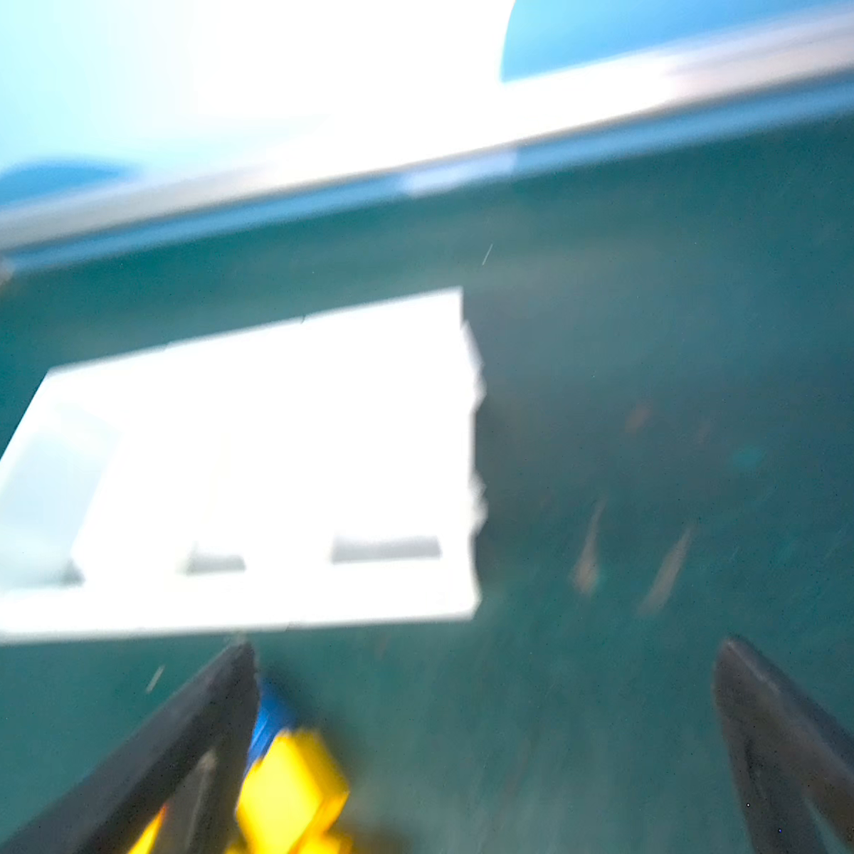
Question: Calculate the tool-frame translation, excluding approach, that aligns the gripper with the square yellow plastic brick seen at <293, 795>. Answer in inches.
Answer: 3.6 inches to the left, 7.7 inches down

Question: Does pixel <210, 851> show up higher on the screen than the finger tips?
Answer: no

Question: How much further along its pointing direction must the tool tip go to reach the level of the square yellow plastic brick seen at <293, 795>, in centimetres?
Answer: 7.5 centimetres

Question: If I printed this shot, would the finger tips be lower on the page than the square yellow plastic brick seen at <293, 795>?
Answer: no

